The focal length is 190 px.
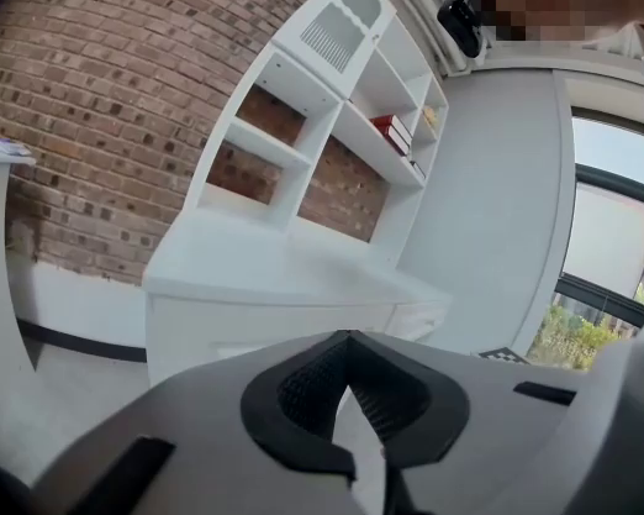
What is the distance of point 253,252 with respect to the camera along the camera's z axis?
0.31 metres

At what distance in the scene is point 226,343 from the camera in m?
0.18

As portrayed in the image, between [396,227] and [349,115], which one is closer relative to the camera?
[349,115]

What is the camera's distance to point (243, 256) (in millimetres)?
267

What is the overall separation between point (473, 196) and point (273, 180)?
1185 millimetres

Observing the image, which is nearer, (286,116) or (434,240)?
(286,116)

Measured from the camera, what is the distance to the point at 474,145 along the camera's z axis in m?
0.92

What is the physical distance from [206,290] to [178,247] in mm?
96

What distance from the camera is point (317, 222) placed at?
974mm

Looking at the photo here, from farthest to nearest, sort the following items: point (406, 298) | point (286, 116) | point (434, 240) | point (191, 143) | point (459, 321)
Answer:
point (434, 240) > point (459, 321) > point (286, 116) > point (191, 143) > point (406, 298)

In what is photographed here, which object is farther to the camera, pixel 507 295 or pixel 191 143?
pixel 507 295

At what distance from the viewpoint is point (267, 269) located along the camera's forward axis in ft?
0.82

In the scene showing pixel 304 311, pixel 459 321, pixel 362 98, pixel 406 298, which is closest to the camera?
pixel 304 311

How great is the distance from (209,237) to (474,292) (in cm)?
124.1

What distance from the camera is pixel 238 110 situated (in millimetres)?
570

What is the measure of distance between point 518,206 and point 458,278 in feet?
1.91

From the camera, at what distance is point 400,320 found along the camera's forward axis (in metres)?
0.40

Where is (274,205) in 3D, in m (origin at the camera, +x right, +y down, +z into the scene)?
(-0.178, -0.189, 0.669)

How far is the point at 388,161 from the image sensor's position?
2.635 ft

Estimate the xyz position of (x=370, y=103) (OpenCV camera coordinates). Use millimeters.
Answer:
(244, -830, 787)

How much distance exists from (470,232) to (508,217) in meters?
0.25

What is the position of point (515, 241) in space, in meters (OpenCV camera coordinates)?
(1.084, -0.065, 0.732)

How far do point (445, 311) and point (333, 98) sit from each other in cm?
95.0
